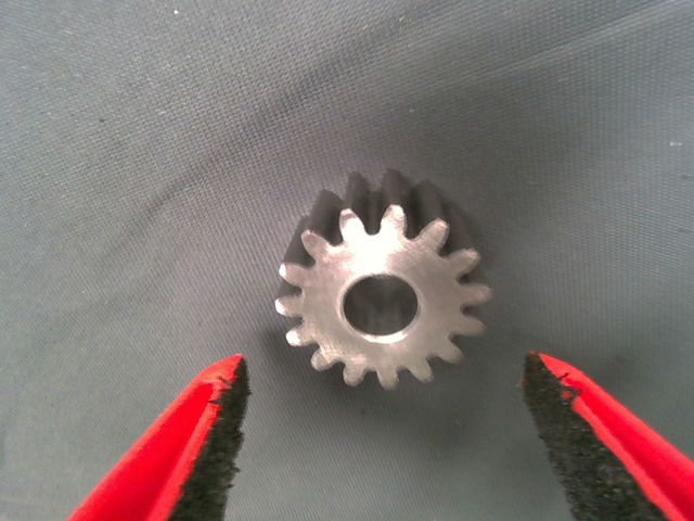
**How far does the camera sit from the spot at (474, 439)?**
13.4cm

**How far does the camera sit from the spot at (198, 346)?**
12.1cm

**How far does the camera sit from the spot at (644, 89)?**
8.5cm

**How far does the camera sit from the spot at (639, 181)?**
9.3cm

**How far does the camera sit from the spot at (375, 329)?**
8.7cm

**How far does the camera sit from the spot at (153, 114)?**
9.1cm

